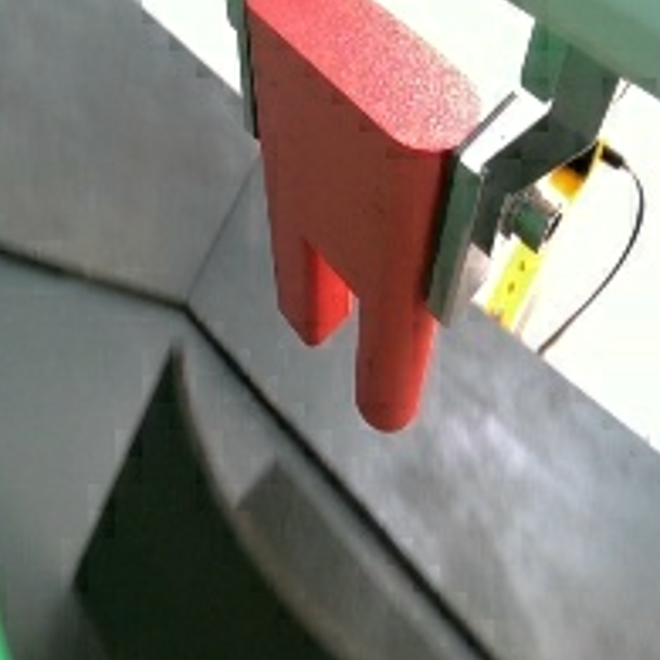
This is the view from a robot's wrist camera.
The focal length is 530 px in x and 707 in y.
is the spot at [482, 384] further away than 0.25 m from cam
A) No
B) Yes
B) Yes
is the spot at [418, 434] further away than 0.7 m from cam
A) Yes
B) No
B) No
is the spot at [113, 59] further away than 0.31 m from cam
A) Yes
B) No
A) Yes
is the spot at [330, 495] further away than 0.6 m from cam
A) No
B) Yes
A) No
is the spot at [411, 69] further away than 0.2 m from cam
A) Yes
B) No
B) No
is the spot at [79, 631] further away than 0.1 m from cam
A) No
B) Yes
B) Yes
